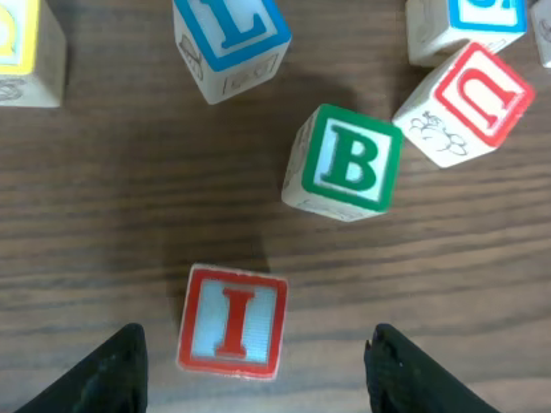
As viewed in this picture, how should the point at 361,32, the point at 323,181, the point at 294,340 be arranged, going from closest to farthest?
the point at 323,181 < the point at 294,340 < the point at 361,32

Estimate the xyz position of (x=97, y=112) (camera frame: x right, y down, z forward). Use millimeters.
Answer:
(-66, -35, 154)

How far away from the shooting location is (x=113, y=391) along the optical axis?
74mm

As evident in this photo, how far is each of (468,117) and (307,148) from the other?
5.8 centimetres

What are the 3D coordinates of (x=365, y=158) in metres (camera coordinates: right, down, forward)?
(0.029, -0.016, 0.141)

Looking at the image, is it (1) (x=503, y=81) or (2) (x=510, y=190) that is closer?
(1) (x=503, y=81)

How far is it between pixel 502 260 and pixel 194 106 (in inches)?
5.43

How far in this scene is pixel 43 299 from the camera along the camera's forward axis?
0.471 feet

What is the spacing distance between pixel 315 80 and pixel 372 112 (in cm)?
2.7

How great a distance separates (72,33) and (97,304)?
100mm

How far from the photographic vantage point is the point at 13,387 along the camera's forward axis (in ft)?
0.455

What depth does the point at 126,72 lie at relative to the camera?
0.158 m

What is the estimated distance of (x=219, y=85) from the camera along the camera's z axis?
14.6 cm

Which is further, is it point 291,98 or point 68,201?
point 291,98

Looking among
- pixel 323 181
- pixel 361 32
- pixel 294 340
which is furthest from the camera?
pixel 361 32

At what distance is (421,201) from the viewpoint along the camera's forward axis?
6.92 inches

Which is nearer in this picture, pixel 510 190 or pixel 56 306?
pixel 56 306

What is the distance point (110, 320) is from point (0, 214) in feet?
0.174

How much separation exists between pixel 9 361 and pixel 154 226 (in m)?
0.065

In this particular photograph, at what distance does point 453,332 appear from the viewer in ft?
0.564

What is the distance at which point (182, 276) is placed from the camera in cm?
15.4

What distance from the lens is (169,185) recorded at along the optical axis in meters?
0.157

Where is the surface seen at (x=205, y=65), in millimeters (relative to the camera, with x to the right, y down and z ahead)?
(-23, -45, 137)
